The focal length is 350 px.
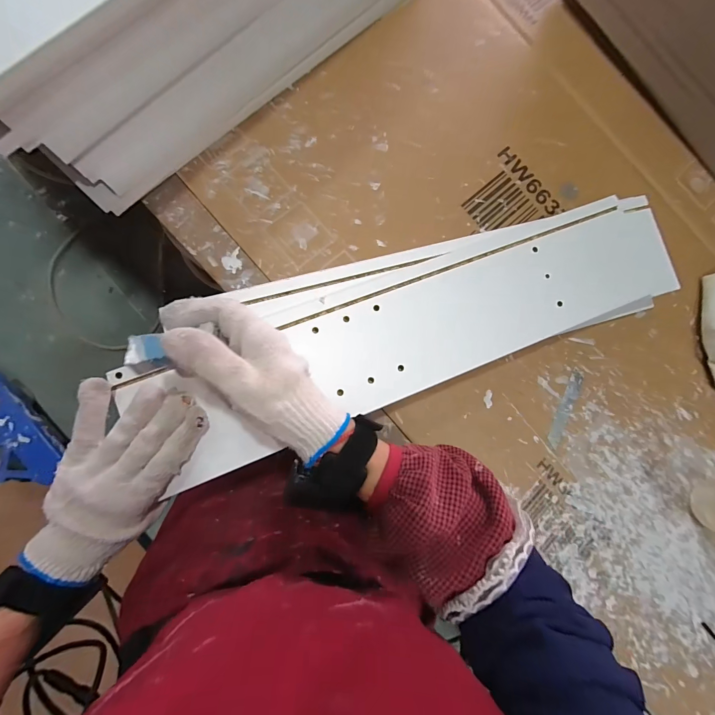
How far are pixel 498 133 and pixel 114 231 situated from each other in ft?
3.595

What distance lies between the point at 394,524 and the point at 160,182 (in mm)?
420

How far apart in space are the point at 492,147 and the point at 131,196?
437 mm

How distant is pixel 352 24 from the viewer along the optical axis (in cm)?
42.8

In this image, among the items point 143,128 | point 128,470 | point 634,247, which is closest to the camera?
point 128,470

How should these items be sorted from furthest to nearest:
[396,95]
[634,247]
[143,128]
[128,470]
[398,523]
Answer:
[396,95] > [634,247] > [143,128] > [128,470] > [398,523]

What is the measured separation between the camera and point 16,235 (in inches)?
42.58

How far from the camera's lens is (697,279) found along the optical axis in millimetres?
468

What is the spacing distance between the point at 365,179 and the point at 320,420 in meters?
0.317

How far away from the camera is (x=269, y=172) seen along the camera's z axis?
406 millimetres

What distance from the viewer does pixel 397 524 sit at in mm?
238

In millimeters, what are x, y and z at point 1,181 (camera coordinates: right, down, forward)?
(-1133, -560, 1099)

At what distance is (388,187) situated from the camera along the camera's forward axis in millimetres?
427

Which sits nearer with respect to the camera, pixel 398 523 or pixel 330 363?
pixel 398 523

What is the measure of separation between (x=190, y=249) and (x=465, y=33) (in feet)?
1.505

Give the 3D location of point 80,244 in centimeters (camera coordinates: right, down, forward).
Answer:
(-85.6, -34.8, 106.7)

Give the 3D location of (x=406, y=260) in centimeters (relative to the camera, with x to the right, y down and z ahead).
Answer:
(5.2, -10.3, 36.8)

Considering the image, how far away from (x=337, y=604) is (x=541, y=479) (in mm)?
307

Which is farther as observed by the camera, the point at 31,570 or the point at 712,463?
the point at 712,463

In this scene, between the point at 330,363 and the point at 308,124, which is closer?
the point at 330,363

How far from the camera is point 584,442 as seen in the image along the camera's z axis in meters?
0.421

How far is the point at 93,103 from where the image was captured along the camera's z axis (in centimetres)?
28.6

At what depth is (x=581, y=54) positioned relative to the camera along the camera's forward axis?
48.8cm
